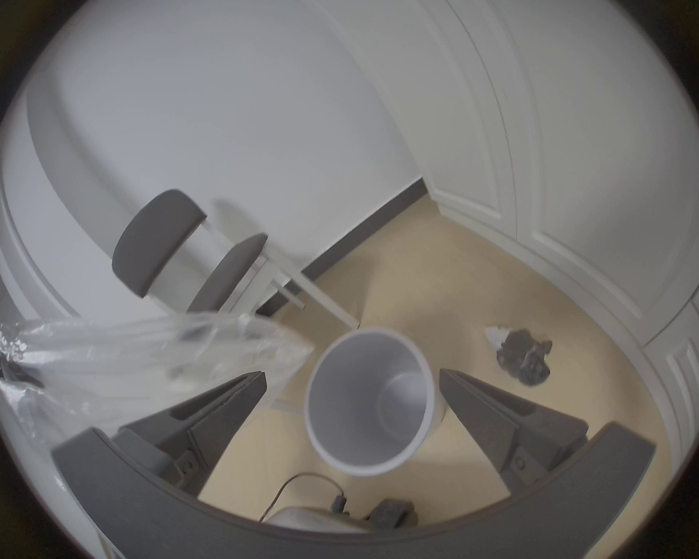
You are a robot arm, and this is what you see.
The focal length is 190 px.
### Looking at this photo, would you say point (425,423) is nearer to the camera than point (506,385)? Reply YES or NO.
YES.

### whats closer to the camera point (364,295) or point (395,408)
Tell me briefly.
For point (364,295) versus point (395,408), closer to the camera is point (395,408).

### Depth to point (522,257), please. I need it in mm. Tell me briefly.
The distance between the lens and point (522,257) is 415 millimetres.

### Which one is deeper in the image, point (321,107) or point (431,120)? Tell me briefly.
Between point (431,120) and point (321,107), the one lying at greater depth is point (321,107).

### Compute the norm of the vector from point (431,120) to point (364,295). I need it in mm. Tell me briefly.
A straight line from point (431,120) to point (364,295) would be 610 millimetres long.

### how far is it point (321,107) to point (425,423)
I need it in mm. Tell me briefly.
Straight-line distance, point (321,107) to point (425,423): 950 millimetres.

